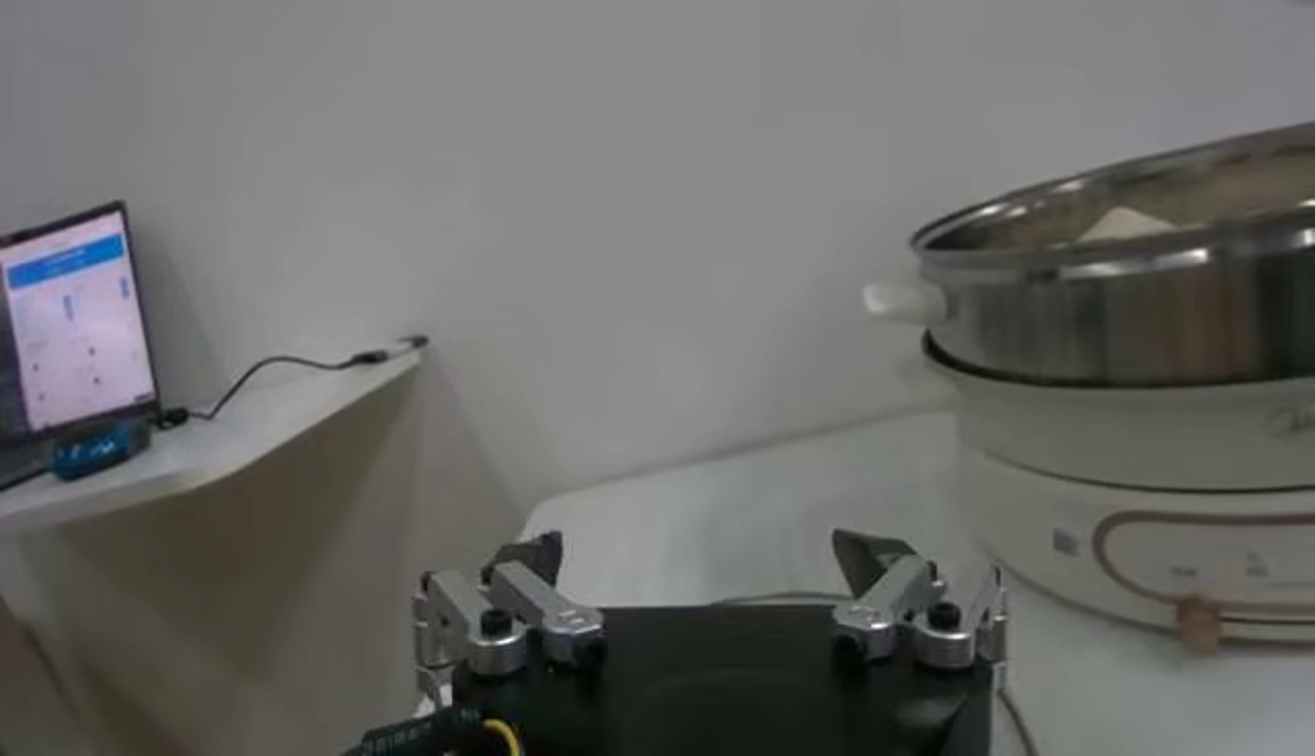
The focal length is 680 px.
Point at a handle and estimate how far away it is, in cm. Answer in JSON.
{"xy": [907, 300], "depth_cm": 41.9}
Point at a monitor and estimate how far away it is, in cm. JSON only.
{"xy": [74, 352], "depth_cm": 75.0}
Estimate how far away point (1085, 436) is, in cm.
34.7
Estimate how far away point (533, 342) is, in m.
0.76
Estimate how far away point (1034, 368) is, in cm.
35.5
